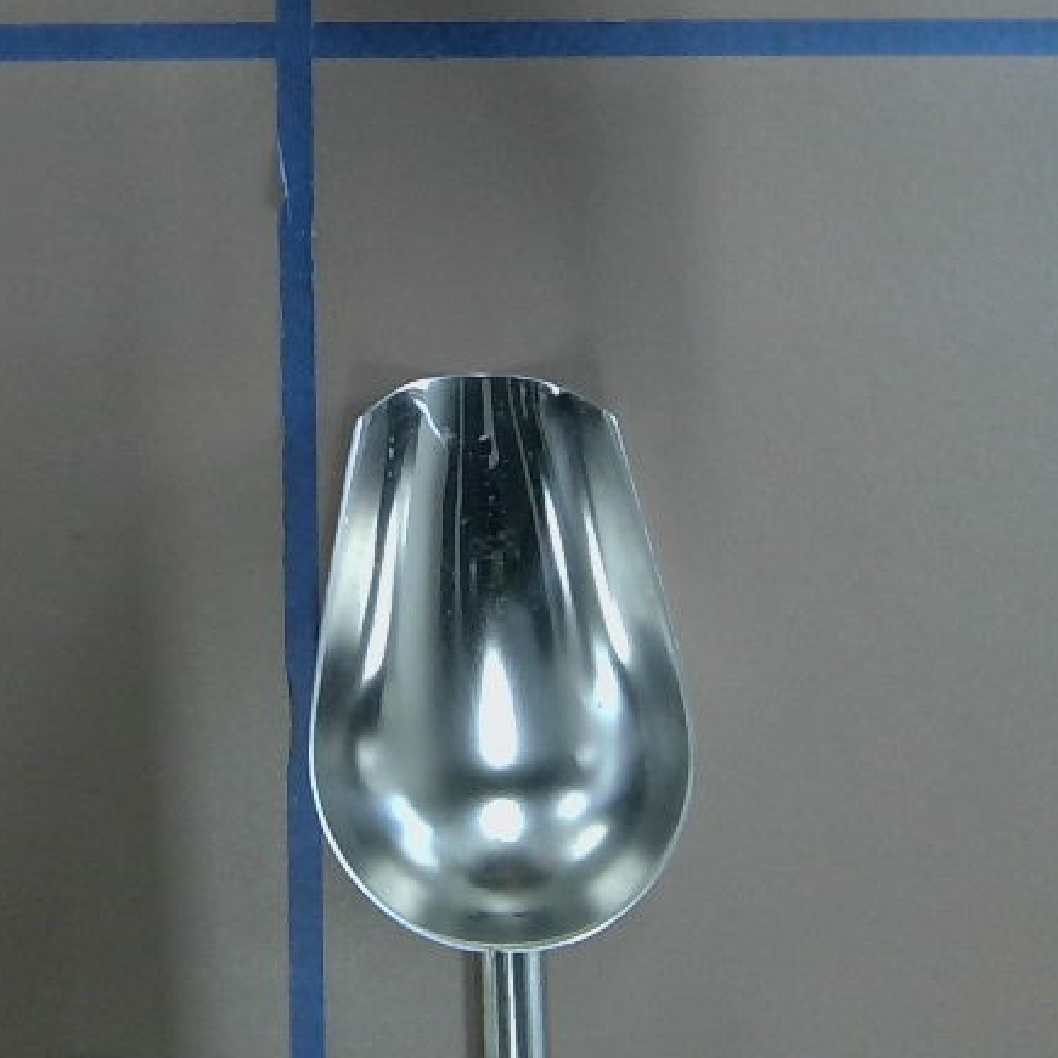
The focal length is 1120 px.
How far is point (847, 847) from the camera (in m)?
0.33
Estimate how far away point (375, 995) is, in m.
0.33
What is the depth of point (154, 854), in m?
0.33
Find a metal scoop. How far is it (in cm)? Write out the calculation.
Position in the image: (499, 711)
Opposite edges: (312, 716), (684, 716)
Size in pixels = 684 − 312 = 372 px
Actual size ≈ 10.2 cm
Depth = focal length × actual size ÷ size in pixels = 1120 × 10.2 ÷ 372 = 30.7 cm
